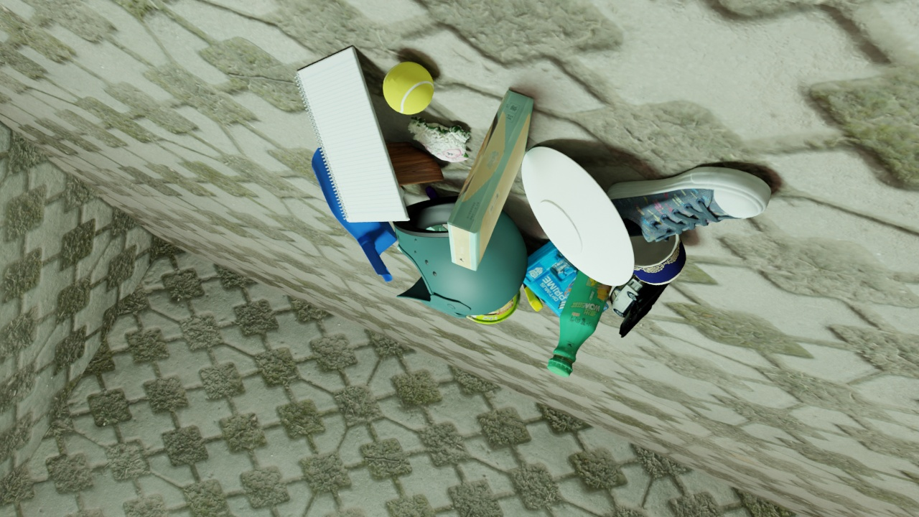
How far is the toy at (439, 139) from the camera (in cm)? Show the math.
Edges: (408, 128), (471, 137)
Real size: about 9.5 cm
Apparent size = sqrt((471 - 408)^2 + (137 - 128)^2) = 64 px
Focal length: about 660 px
Depth = focal length * real size / apparent size = 660 * 9.5 / 64 = 98.0 cm
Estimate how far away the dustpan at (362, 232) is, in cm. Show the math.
Edges: (313, 169), (391, 275)
Real size: about 25.1 cm
Apparent size = sqrt((391 - 313)^2 + (275 - 169)^2) = 132 px
Depth = focal length * real size / apparent size = 660 * 25.1 / 132 = 125.5 cm
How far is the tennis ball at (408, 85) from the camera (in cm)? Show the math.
Edges: (408, 61), (408, 115)
Real size: about 6.9 cm
Apparent size = 115 - 61 = 54 px
Depth = focal length * real size / apparent size = 660 * 6.9 / 54 = 84.3 cm
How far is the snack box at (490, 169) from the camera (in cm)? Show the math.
Edges: (524, 95), (455, 263)
Real size: about 23.4 cm
Apparent size = sqrt((524 - 455)^2 + (263 - 95)^2) = 182 px
Depth = focal length * real size / apparent size = 660 * 23.4 / 182 = 84.9 cm
